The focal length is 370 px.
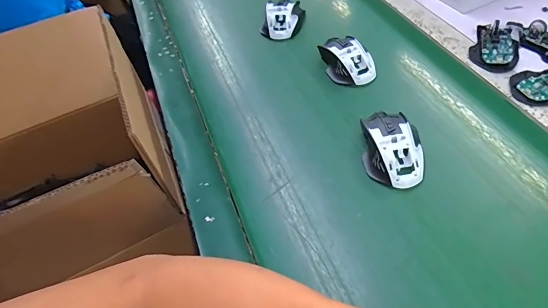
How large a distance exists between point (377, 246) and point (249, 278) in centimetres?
14.7

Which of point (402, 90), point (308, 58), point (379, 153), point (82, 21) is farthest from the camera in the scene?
point (82, 21)

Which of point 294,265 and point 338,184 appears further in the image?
point 338,184

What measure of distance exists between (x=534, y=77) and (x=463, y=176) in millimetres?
219

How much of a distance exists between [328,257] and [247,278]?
0.329 ft

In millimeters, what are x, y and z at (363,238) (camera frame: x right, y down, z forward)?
(99, 92, 404)

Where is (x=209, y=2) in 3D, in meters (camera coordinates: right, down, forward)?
(-0.132, -0.320, 0.791)

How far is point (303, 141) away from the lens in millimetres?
501

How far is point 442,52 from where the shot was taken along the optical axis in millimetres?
570

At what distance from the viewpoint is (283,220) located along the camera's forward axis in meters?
0.430

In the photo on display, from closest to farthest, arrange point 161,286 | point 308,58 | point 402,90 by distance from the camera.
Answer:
1. point 161,286
2. point 402,90
3. point 308,58

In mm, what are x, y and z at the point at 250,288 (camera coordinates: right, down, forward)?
(-18, 112, 326)

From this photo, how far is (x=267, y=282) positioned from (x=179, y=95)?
35.4cm

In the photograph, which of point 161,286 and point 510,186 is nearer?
point 161,286

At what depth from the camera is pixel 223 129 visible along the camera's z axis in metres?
0.546

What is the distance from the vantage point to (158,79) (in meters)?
0.622

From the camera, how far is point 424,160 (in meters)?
0.431

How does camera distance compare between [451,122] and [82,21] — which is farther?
[82,21]

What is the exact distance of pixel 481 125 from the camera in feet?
1.522

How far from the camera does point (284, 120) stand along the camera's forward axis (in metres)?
0.538

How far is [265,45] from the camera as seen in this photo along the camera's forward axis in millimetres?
665

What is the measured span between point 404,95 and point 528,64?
0.211m

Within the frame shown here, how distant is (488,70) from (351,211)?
0.327 metres
